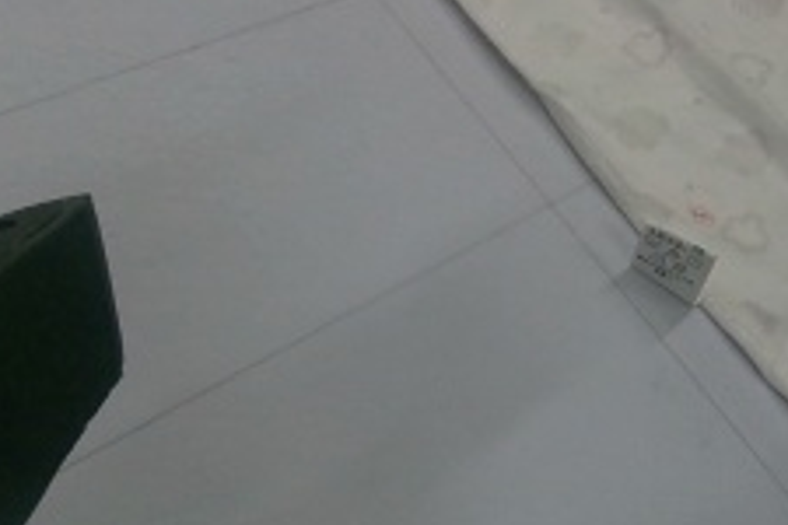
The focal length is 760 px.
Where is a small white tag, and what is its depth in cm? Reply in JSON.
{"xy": [670, 260], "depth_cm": 19.6}
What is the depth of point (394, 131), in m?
0.215
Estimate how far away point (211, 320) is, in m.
0.180
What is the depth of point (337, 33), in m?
0.228
